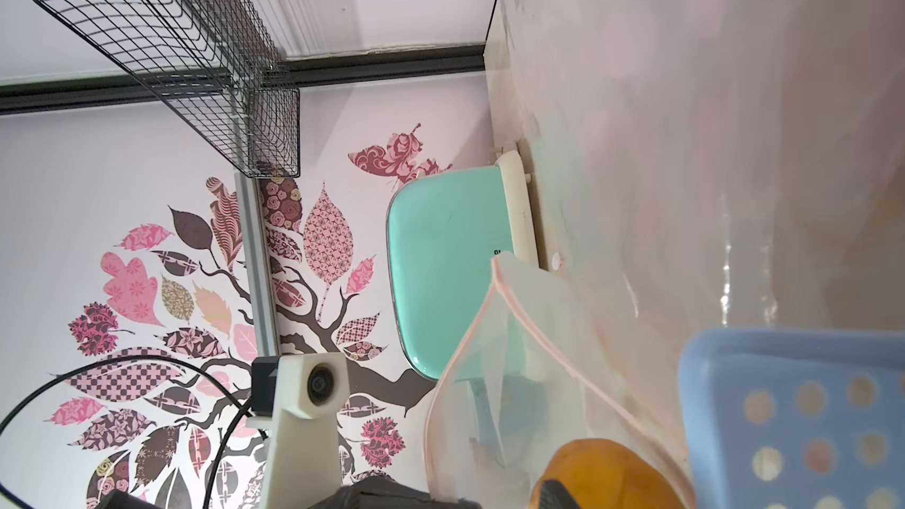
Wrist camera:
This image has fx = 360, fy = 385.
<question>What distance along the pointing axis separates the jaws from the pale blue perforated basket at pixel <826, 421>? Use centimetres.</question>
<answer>1.4 cm</answer>
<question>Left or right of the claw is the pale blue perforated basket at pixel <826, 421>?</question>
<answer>right</answer>
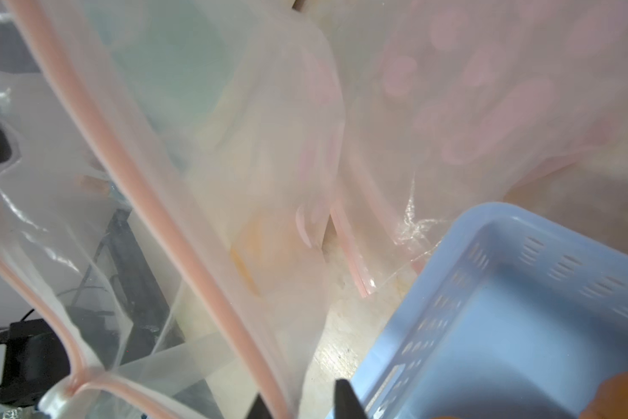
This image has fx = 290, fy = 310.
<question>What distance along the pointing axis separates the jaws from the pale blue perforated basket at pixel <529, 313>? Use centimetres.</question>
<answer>7.7 cm</answer>
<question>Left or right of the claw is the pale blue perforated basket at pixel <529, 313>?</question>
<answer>right</answer>
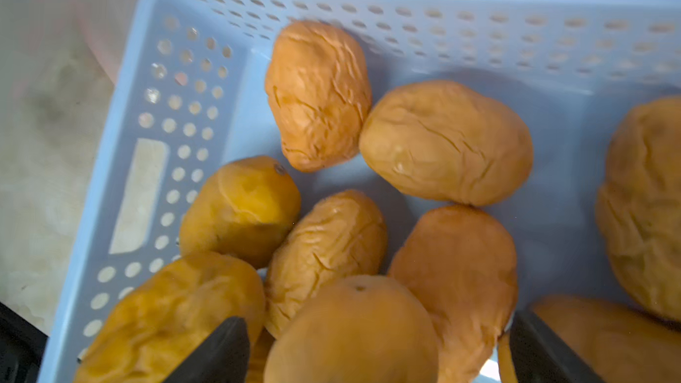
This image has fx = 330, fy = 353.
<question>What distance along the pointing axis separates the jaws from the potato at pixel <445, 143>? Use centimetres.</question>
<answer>8.2 cm</answer>
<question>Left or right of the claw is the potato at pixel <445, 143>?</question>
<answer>right</answer>
